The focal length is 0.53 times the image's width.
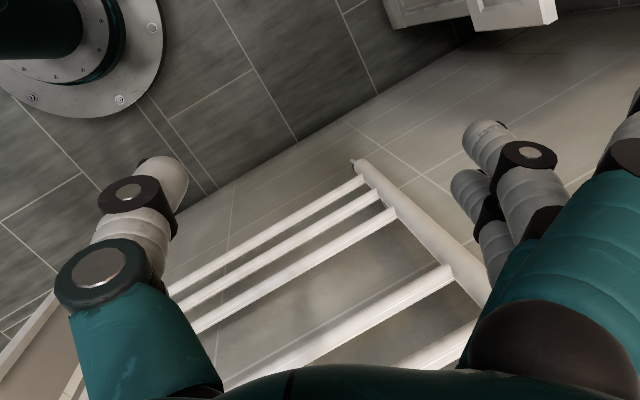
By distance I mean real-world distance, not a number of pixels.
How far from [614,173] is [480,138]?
0.201ft

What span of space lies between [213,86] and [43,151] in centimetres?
53.1

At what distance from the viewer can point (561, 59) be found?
702 mm

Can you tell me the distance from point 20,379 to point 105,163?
67.4cm

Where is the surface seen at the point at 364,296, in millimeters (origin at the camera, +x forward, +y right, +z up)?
(437, 56, -121)

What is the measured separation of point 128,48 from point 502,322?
3.657 ft

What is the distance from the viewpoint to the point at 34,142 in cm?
101.3

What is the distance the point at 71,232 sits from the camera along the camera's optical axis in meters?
1.130

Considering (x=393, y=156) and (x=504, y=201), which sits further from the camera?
(x=393, y=156)

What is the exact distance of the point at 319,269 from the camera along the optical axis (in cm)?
53.0

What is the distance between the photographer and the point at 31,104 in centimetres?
93.8

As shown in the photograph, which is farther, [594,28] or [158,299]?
[594,28]

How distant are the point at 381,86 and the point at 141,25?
0.709m

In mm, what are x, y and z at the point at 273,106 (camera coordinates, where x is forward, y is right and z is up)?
(1099, -146, 294)

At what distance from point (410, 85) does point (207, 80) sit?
0.608 meters

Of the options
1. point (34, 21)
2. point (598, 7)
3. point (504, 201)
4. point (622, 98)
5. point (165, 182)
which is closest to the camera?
point (504, 201)

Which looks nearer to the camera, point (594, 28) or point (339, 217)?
point (339, 217)

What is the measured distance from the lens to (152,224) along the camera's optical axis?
4.44 inches

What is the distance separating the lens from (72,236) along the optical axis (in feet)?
3.726

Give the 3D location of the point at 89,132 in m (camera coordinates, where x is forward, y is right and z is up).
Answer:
(1.030, -0.678, 0.199)

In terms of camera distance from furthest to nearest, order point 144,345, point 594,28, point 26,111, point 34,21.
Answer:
point 26,111 → point 594,28 → point 34,21 → point 144,345

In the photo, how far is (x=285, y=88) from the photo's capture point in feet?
3.561

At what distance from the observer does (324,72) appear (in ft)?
3.573
